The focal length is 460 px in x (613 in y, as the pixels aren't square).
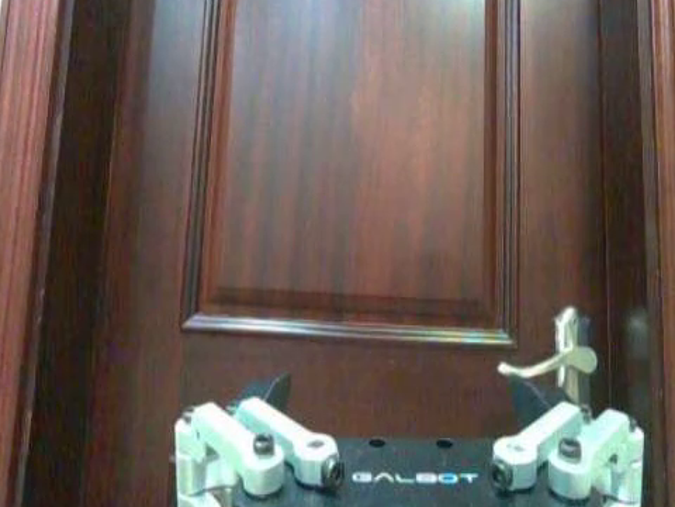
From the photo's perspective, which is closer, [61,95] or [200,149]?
[61,95]

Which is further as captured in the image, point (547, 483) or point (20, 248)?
point (20, 248)

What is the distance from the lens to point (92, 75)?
0.619 meters

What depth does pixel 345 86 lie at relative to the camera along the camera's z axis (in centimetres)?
64.0

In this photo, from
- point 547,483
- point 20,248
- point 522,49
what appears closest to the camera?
point 547,483

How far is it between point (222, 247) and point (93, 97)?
21.9 cm

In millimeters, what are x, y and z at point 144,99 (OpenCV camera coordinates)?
(-271, -164, 669)

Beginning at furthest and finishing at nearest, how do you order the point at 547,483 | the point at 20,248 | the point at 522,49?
1. the point at 522,49
2. the point at 20,248
3. the point at 547,483

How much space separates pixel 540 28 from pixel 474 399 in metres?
0.393

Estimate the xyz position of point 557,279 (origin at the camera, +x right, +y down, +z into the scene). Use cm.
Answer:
(29.2, 2.6, 58.3)

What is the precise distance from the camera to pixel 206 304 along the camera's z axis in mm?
635

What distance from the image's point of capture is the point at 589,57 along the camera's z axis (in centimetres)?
59.9

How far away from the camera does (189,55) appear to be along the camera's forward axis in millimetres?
668

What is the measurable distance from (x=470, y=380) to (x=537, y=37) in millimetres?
367

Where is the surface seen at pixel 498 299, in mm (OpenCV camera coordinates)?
(214, 45, 591)

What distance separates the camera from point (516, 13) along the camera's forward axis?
618mm

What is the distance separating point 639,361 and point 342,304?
35.9 centimetres

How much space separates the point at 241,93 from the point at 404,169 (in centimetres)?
24.4

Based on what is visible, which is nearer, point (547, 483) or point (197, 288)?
point (547, 483)

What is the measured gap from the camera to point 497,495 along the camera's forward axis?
0.125 meters

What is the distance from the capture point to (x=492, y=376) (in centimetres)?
58.3

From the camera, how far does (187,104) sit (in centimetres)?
66.2

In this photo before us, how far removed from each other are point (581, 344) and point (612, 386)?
0.052 m
